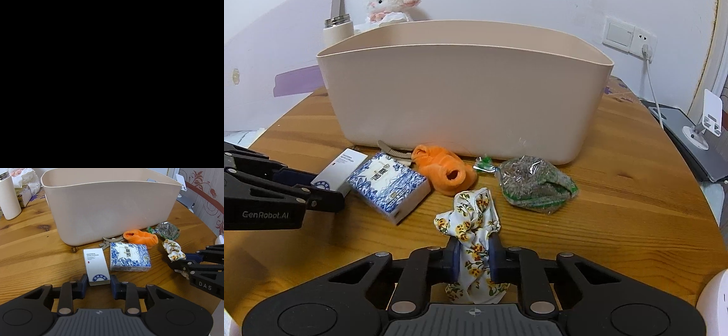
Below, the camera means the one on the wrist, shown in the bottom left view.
Input: How much is the width of the blue-and-white patterned box at <129, 258>?
A: 0.05 m B: 0.07 m
Output: A
Input: The beige plastic bin at <105, 210> or the orange sock at <141, 238>, which one's closer?
A: the orange sock B: the beige plastic bin
Output: B
Input: From the camera's point of view, which is nearer: the blue-and-white patterned box at <129, 258> or the white plush lamb at <24, 172>?
A: the white plush lamb B: the blue-and-white patterned box
Output: B
Input: Which object has the greater depth, the cream thermos at <8, 198> or the floral cloth scrunchie at <174, 250>?
A: the cream thermos B: the floral cloth scrunchie
Output: A
